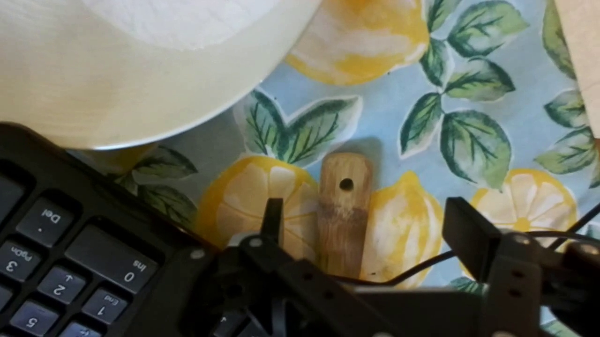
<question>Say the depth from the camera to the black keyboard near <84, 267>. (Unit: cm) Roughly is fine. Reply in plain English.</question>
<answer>The estimated depth of the black keyboard near <84, 267> from the camera is 14 centimeters.</answer>
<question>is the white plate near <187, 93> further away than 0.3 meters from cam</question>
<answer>no</answer>
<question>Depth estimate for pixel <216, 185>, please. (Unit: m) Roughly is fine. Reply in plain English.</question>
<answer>The range from the camera to pixel <216, 185> is 0.18 meters.</answer>
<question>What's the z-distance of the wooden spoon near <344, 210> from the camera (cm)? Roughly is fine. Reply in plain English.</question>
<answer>The camera sees the wooden spoon near <344, 210> at a depth of 18 centimeters.</answer>
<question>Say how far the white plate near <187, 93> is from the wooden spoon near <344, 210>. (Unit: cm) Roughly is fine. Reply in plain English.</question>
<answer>The wooden spoon near <344, 210> lies at a distance from the white plate near <187, 93> of about 10 centimeters.</answer>
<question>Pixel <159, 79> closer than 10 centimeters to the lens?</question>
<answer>no</answer>
